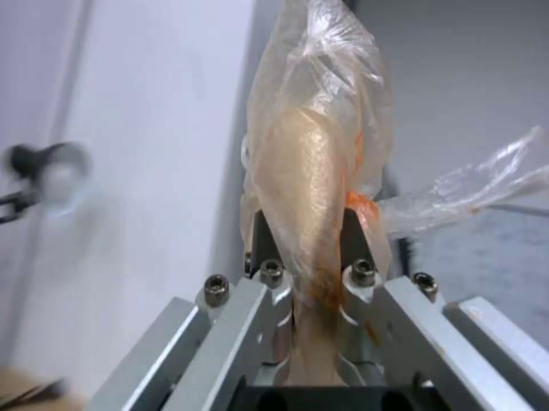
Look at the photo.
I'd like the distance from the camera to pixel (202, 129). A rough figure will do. Looking through the camera, pixel (202, 129) is about 69cm away.
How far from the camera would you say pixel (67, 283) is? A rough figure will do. Measured from the camera, pixel (67, 283) is 79cm away.
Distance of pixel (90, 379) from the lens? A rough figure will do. The estimated depth of pixel (90, 379) from the camera is 65cm.
